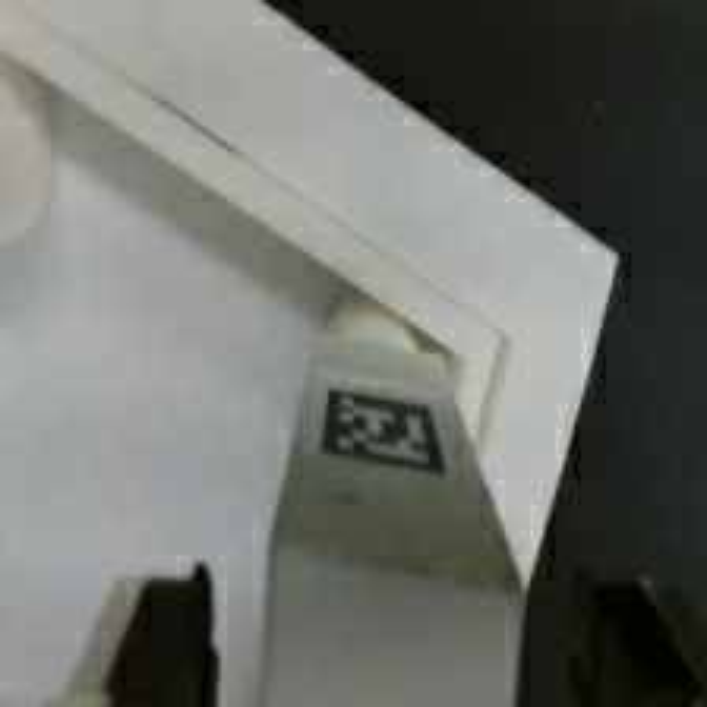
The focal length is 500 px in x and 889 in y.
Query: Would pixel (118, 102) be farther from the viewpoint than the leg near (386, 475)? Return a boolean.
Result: true
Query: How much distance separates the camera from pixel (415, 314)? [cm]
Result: The depth is 12.4 centimeters.
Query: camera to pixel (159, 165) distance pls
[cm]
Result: About 14.3 centimeters.
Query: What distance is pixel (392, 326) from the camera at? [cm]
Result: Depth: 12.9 centimeters.
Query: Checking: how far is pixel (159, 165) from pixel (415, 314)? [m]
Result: I'd say 0.078 meters.
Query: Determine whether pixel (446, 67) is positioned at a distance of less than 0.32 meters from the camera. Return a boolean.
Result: true
